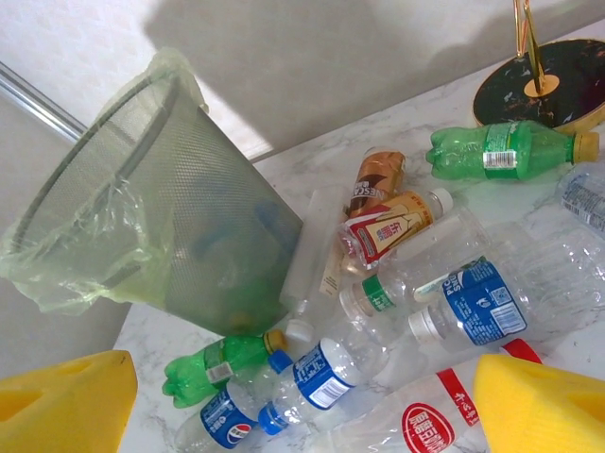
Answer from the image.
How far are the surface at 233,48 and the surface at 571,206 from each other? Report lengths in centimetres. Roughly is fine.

52 centimeters

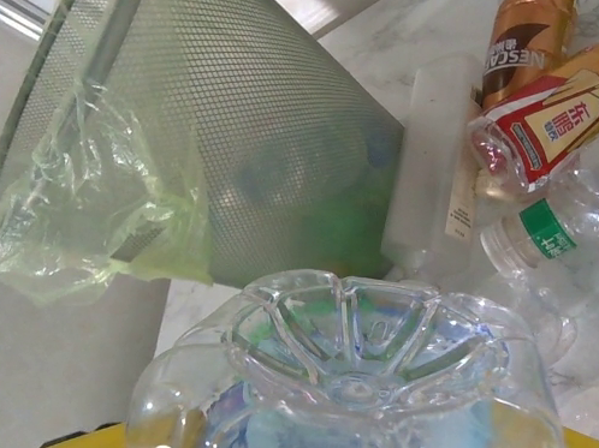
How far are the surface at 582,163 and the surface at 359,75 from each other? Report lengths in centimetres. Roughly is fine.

34 centimeters

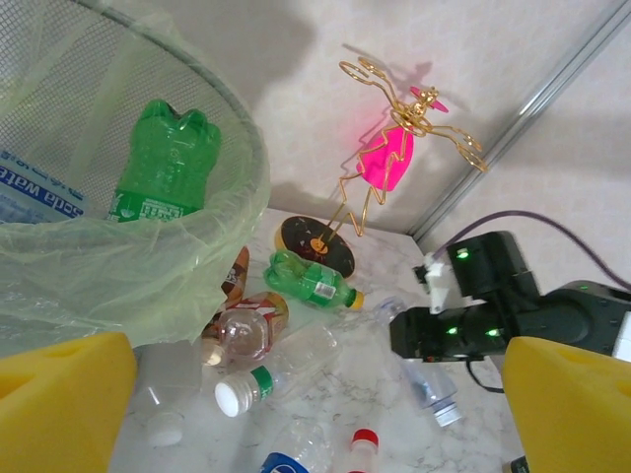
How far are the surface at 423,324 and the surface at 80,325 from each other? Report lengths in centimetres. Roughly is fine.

41 centimeters

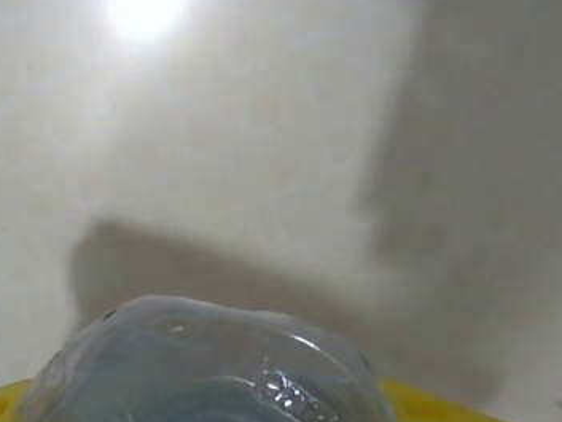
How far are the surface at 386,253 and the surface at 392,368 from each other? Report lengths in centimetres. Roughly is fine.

11 centimeters

